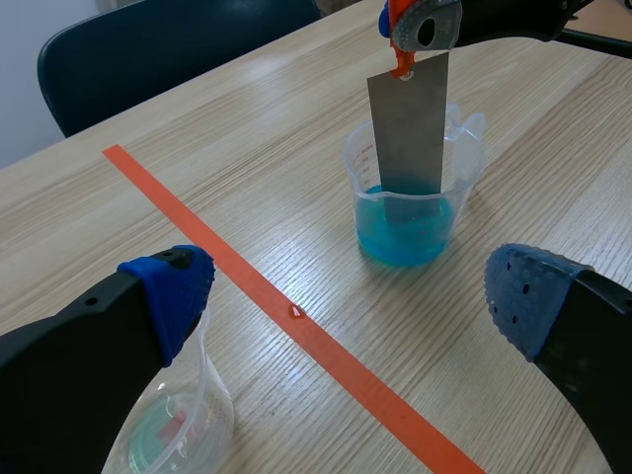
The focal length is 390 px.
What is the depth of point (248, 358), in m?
0.265
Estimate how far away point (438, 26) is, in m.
0.163
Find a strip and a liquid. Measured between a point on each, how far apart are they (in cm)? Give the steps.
Strip: pixel (420, 436), depth ≈ 22.5 cm
Liquid: pixel (411, 242), depth ≈ 27.9 cm
Difference in the image plane ≈ 11.4 cm
Depth difference = 27.9 - 22.5 = 5.4 cm
Total distance = sqrt(difference in the image plane^2 + depth difference^2) = sqrt(11.4^2 + 5.4^2) = 12.6 cm
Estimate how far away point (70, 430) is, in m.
0.069
